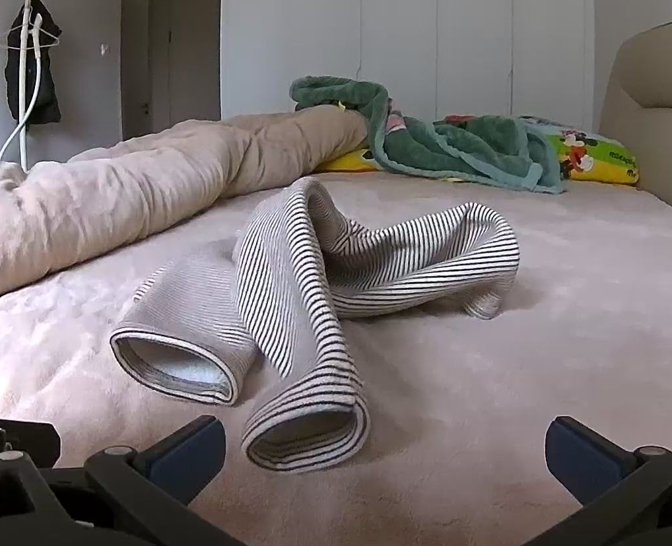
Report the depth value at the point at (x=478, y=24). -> 187.5 centimeters
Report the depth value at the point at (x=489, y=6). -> 183.9 centimeters
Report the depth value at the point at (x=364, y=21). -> 195.8 centimeters
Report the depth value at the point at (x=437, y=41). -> 193.1 centimeters
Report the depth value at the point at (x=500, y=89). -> 195.7 centimeters
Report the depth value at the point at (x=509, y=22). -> 184.7 centimeters
